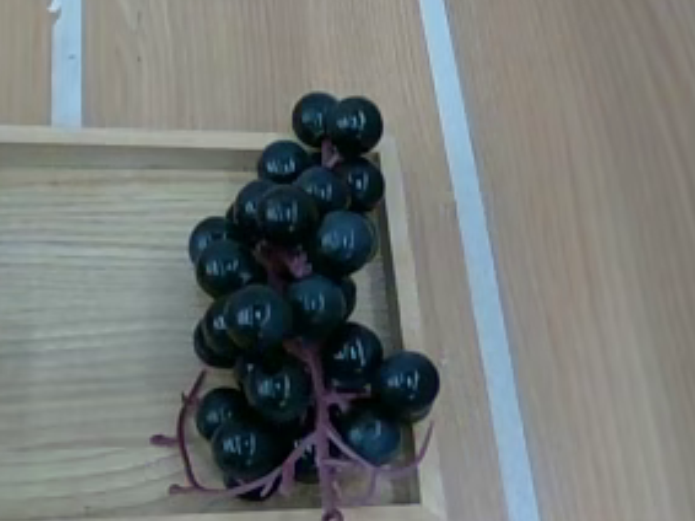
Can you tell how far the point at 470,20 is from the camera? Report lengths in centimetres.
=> Around 46.2 centimetres
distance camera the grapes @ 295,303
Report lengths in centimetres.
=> Around 30.3 centimetres
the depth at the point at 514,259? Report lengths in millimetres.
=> Around 402 millimetres
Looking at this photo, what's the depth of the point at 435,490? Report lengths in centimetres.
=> Around 32.2 centimetres
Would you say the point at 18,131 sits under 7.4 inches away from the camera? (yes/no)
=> No
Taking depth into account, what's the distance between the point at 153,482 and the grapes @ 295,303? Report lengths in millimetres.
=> Around 84 millimetres
